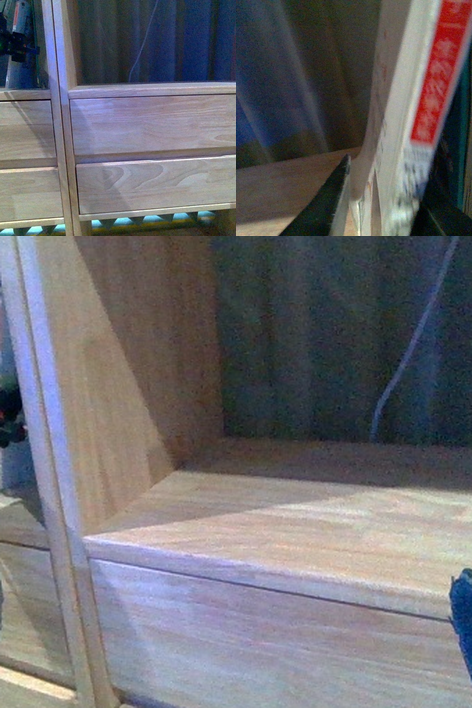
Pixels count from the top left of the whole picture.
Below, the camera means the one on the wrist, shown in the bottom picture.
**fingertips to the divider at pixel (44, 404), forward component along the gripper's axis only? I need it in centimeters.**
approximately 31.3 centimeters

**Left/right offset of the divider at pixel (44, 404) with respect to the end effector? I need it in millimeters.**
left 110 millimeters

